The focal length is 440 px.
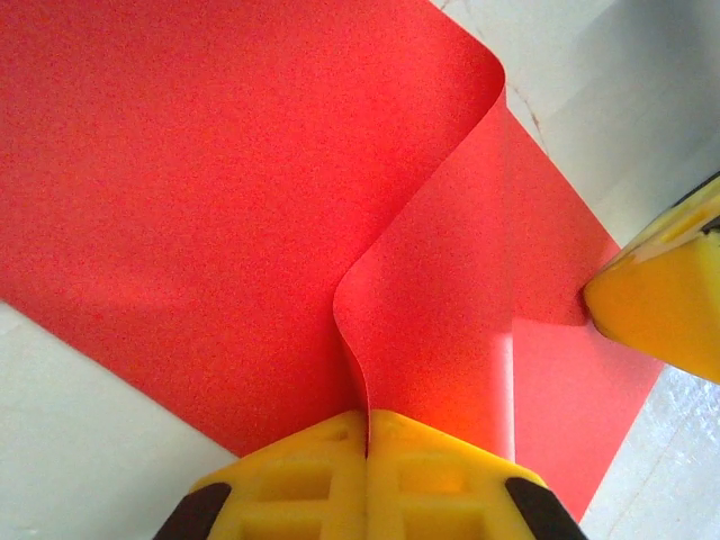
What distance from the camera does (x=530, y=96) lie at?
0.109 metres

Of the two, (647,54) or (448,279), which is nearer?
(448,279)

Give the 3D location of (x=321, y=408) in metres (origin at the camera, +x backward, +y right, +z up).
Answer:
(-0.091, -0.008, -0.029)

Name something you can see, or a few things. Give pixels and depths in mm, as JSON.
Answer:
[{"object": "sheet", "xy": [225, 203], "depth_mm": 84}]

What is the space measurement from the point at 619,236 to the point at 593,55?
4.9 cm

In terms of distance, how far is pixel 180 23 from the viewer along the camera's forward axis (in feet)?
0.262

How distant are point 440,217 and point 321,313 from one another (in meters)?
0.034

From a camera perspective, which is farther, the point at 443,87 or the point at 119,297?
the point at 443,87

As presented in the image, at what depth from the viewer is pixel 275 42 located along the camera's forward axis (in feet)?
0.282

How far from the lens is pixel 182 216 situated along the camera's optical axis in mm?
81

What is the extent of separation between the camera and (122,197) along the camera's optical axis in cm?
7.8

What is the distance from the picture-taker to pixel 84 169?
7.5 centimetres

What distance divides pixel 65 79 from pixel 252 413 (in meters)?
0.068

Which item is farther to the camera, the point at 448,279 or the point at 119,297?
the point at 448,279

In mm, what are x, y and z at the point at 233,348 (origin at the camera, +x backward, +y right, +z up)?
(-85, -25, -15)

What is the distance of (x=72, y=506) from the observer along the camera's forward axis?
7.7cm

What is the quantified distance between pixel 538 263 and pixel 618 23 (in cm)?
7.1

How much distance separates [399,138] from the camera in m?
0.096
